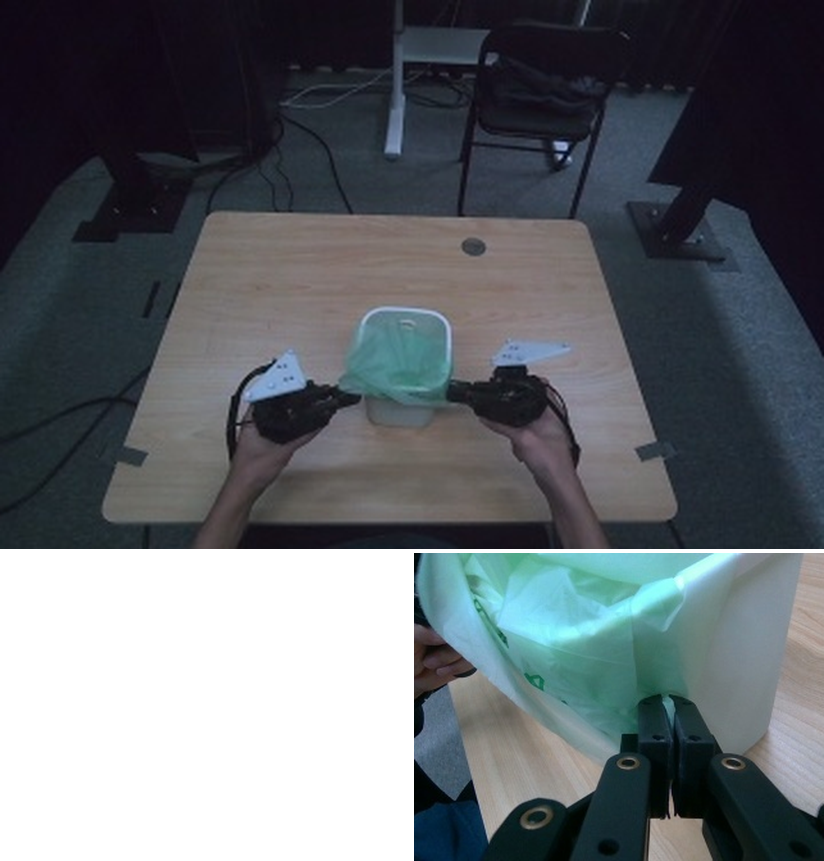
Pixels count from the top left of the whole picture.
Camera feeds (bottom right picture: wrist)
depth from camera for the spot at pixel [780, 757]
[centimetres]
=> ~18.7 centimetres
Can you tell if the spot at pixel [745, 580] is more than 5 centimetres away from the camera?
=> yes
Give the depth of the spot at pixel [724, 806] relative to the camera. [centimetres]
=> ~6.3 centimetres
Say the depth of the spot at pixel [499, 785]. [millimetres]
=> ~263 millimetres
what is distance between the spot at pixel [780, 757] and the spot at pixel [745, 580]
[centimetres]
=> ~14.0 centimetres
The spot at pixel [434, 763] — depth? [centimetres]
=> ~133.1 centimetres
